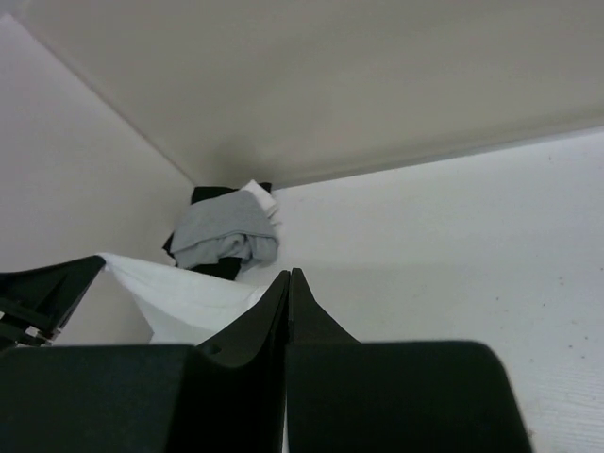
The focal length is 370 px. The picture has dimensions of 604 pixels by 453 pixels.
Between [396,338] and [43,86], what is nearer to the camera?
[396,338]

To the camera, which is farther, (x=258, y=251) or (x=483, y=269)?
(x=258, y=251)

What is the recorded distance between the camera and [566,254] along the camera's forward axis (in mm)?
478

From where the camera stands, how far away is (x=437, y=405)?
0.030 meters

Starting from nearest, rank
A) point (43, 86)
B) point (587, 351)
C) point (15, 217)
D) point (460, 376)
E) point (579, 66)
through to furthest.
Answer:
1. point (460, 376)
2. point (587, 351)
3. point (579, 66)
4. point (15, 217)
5. point (43, 86)

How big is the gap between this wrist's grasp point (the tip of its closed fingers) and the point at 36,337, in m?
0.312

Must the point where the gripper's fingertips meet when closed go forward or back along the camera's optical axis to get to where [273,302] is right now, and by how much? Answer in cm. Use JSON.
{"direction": "back", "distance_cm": 4.1}

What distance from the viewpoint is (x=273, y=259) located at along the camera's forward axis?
2.456 ft

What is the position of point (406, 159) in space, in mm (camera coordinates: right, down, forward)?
(198, -135, 716)

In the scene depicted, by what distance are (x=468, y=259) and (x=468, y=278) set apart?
3.2 cm

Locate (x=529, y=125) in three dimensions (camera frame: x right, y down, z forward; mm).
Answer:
(365, -167, 592)

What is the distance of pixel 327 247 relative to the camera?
697 mm

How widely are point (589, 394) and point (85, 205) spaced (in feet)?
2.948

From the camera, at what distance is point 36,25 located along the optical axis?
68.8cm

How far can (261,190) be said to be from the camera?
33.69 inches

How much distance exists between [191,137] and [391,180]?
1.532 ft

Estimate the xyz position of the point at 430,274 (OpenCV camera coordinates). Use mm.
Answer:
(193, 67, 561)

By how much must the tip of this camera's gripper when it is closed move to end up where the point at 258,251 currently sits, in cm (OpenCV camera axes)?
(-8.6, 2.4, 59.3)

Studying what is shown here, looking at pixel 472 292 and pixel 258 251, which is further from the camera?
pixel 258 251

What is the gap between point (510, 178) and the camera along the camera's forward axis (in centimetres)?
58.1

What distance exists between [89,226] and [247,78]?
0.466 metres

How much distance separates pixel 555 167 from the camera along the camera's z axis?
55.3 cm

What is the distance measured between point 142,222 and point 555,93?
86.3 cm

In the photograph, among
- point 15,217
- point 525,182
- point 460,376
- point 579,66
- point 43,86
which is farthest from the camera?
point 43,86

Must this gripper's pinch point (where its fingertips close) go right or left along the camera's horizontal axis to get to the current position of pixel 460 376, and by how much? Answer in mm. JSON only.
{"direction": "right", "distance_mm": 18}

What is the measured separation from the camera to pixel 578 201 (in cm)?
50.8

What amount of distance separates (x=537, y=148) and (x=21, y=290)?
0.708m
